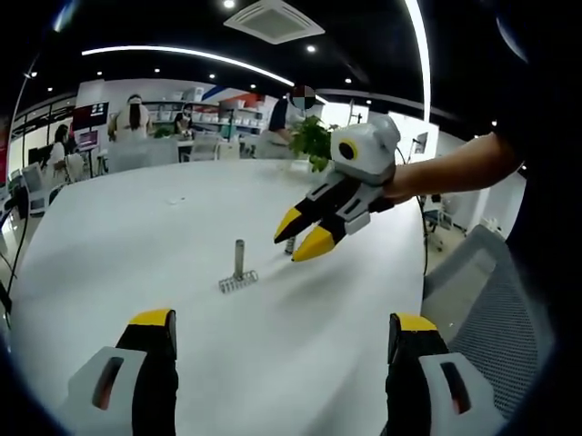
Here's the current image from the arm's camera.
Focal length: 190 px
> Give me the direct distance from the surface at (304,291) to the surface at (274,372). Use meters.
Around 0.125 meters, point to point.
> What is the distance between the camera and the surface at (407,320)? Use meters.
Close to 0.083 meters.
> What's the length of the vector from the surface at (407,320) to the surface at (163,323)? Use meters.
Around 0.128 meters.
